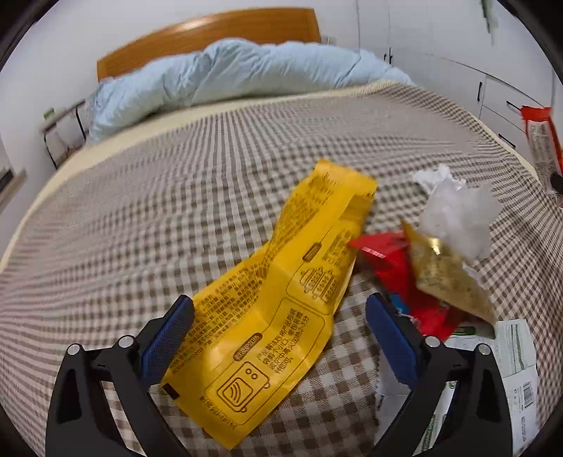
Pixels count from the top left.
Q1. For this image, determine the depth of the long yellow wrapper seen at (281, 309). Answer in metres.
A1. 0.115 m

Q2. Can you tell how far the bed seen at (148, 218) is from the camera? Answer in metres.
A2. 0.215 m

Q3. Camera-to-surface at (153, 163) range? Answer in metres.
A3. 0.326 m

Q4. Looking at this photo, what's the depth of the surface at (380, 162)? Answer in metres.
A4. 0.247 m

Q5. I'd like the distance from the camera to the surface at (291, 113). Answer in metres.
A5. 0.412 m

Q6. Tell me which of the surface at (315, 210) and the surface at (383, 372) is more distant from the lens.
A6. the surface at (315, 210)

Q7. What distance is there between the long yellow wrapper seen at (281, 309) and the bed seen at (148, 218)? Answer in metres.
A7. 0.190 m

Q8. The surface at (292, 370) is how far from the camera? Answer in metres.
A8. 0.097 m

